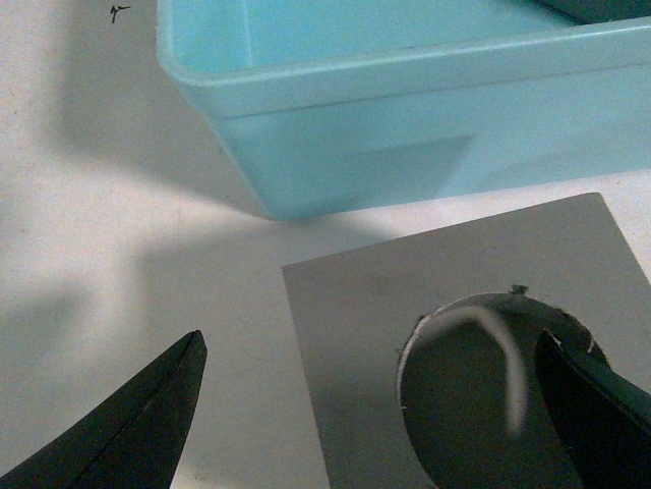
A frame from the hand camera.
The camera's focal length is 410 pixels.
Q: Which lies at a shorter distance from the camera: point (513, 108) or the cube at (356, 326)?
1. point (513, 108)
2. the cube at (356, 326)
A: 2.
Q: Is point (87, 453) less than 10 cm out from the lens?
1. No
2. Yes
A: 2.
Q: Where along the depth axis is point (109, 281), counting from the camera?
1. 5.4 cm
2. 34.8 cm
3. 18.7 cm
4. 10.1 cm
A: 3.
